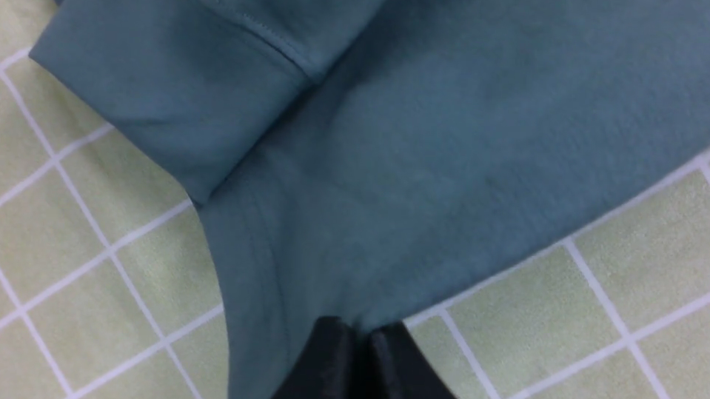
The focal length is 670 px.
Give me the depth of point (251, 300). 23.3 cm
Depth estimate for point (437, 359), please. 23.4 cm
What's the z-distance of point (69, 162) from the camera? 25.0 cm
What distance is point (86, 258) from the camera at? 25.3 cm
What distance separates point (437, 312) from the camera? 23.3 cm
